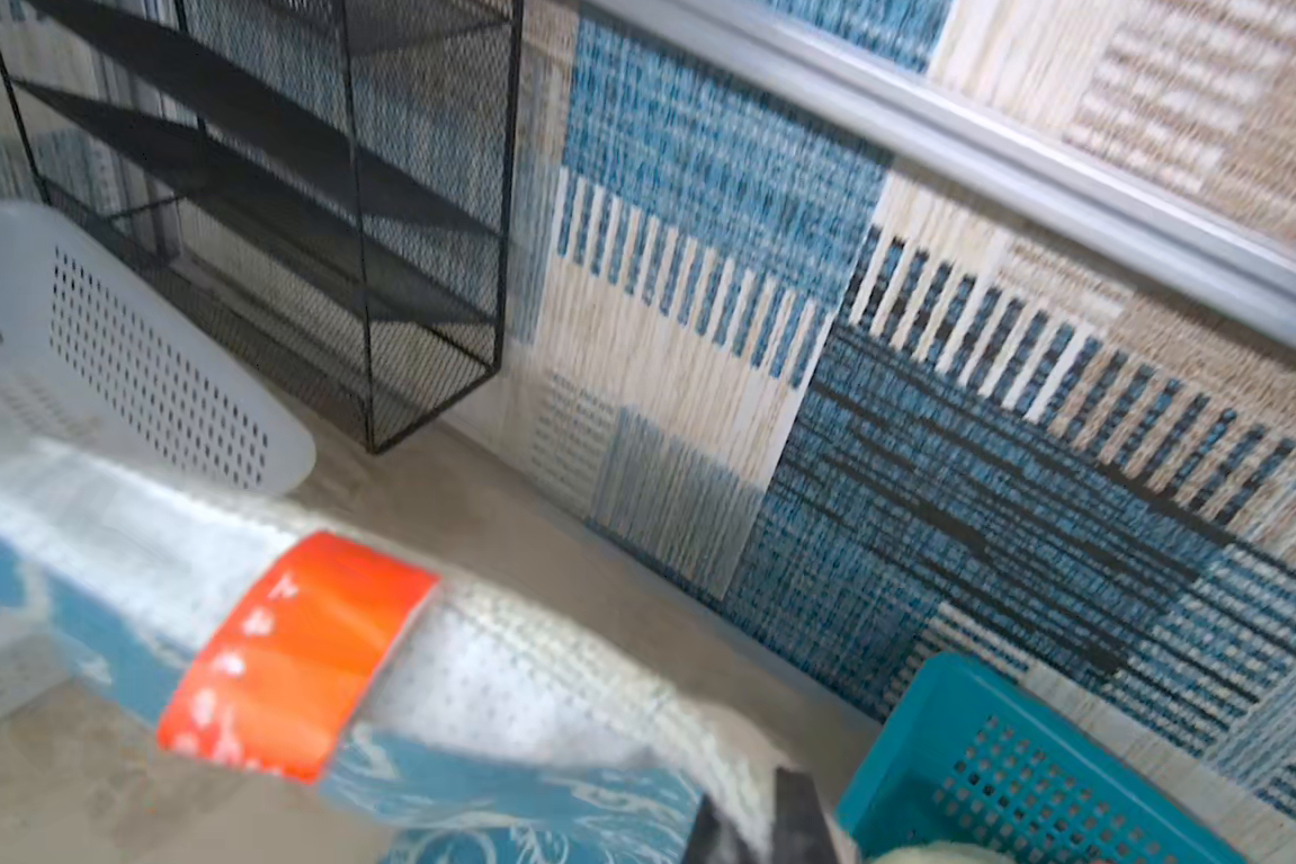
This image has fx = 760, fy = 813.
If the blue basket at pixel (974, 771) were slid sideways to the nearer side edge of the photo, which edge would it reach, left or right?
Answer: right
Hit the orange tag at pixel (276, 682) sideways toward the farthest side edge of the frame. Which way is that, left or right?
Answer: right
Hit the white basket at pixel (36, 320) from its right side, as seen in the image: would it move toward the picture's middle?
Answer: no
